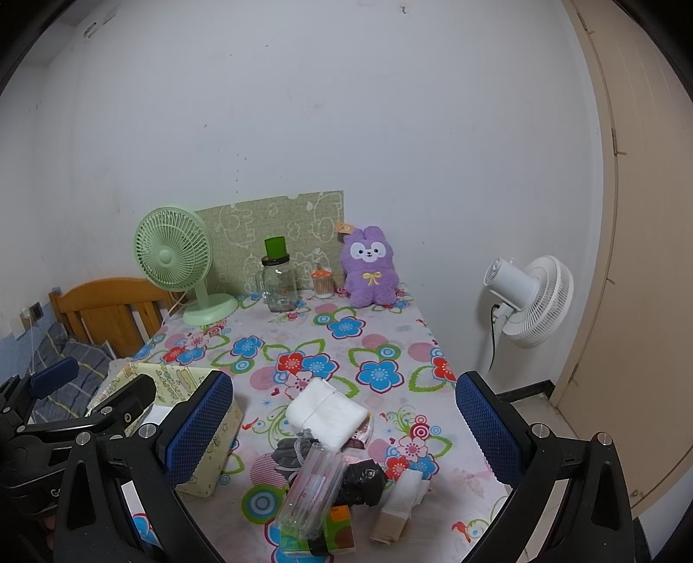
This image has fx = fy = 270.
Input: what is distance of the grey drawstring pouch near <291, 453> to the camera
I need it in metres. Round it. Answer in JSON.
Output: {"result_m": 0.26}
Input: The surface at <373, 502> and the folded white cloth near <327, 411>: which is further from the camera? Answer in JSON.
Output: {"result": "folded white cloth near <327, 411>"}
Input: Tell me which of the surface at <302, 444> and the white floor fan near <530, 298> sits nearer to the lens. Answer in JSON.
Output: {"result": "surface at <302, 444>"}
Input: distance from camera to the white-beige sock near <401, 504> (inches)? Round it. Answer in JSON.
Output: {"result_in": 8}
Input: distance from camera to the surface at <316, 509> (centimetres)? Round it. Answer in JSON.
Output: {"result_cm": 19}
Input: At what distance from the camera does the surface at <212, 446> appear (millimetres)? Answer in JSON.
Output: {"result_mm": 258}
